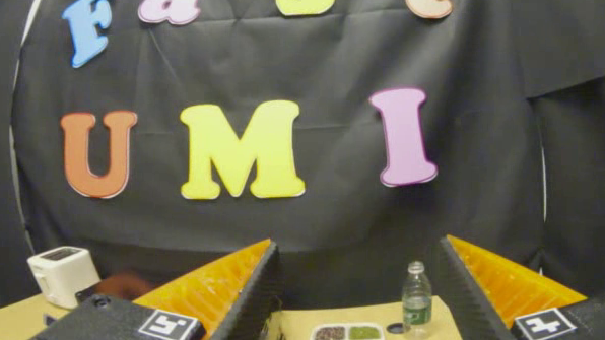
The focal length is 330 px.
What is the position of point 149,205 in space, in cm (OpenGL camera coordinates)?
(-45.3, -13.6, -88.6)

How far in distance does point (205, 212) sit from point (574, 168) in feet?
3.328

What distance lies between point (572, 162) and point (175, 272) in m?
1.161

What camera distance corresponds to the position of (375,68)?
0.878 metres

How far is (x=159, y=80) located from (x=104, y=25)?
0.372 meters

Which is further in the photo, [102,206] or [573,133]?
[102,206]

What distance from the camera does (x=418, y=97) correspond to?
0.850 meters

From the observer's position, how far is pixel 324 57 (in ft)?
2.964

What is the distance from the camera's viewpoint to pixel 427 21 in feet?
2.848

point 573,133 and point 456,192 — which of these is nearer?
point 573,133

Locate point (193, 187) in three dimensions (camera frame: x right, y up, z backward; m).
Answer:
(-0.312, -0.065, -0.895)

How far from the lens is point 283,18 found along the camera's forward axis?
908 millimetres

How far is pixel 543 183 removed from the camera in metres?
0.792

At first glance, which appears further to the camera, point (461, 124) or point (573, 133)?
point (461, 124)

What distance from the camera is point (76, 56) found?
0.889m

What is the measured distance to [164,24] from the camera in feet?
2.990

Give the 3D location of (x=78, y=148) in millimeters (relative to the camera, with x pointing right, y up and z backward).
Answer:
(-750, 36, -889)

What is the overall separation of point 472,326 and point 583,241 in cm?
85.1

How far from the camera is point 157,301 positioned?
9.8cm

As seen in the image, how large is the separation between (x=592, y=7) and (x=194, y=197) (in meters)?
1.202

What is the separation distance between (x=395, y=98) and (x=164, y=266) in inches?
34.59
